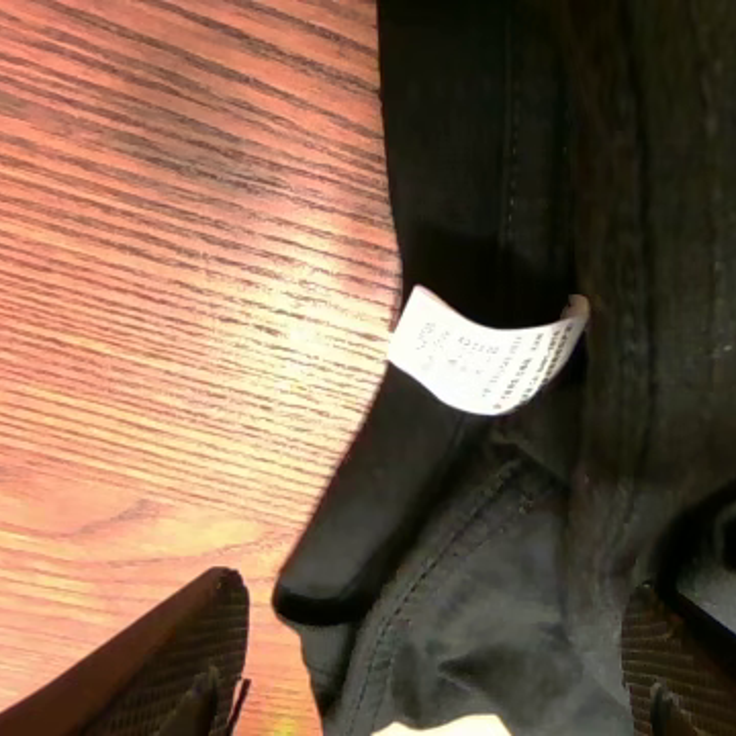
what correction lines the end effector up with the white label located at 485,366? horizontal and vertical
Report lengths in inches.
0.3 in to the right, then 0.9 in up

Tell me whether the jaws would still fall short of the white label located at 485,366 once pushed 3 in along their axis.
no

